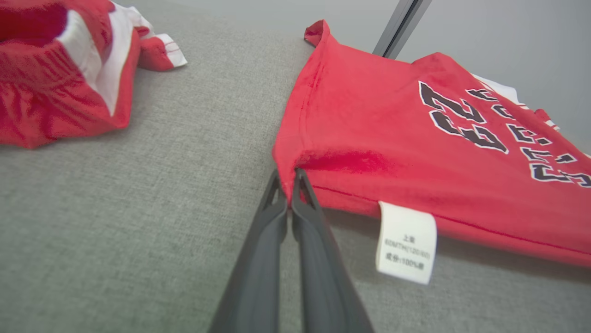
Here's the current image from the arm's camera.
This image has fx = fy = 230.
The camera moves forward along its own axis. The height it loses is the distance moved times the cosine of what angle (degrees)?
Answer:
38
